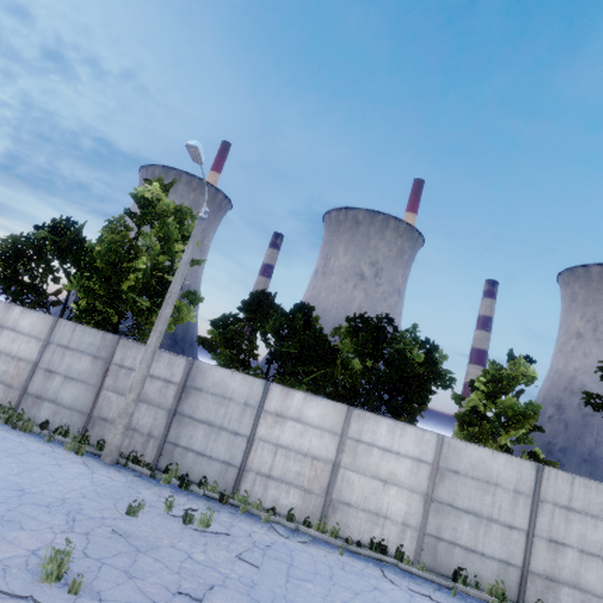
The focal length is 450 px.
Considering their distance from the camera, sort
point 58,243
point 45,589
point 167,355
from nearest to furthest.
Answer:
point 45,589 < point 167,355 < point 58,243

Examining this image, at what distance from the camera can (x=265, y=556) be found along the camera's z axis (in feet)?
36.4

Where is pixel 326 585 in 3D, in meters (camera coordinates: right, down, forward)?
(0.56, 6.16, 10.47)

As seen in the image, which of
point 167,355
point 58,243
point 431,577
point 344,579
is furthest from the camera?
point 58,243

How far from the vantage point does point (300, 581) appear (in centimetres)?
1029

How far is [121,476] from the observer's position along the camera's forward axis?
1385 centimetres

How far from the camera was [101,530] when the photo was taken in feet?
32.1

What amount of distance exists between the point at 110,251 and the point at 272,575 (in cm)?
1271

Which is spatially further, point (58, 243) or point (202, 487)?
point (58, 243)

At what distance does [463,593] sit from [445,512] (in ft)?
6.42

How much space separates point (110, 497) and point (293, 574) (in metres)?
4.92

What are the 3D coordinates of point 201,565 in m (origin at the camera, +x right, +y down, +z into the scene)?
(-1.99, 5.23, 9.57)

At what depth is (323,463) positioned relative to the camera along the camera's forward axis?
14.8 m

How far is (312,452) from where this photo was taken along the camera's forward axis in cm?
1495

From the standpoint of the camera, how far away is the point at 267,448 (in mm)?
15209

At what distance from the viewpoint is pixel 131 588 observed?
796 centimetres

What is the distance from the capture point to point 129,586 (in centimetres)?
799

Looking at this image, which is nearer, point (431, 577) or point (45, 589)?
point (45, 589)

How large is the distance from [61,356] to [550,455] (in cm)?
8688

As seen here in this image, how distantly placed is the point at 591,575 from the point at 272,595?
9.51 m

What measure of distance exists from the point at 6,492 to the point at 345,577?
7842 mm

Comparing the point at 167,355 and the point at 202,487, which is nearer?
the point at 202,487

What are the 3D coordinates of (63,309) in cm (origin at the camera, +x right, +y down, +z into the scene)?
(-1268, 31, 2448)
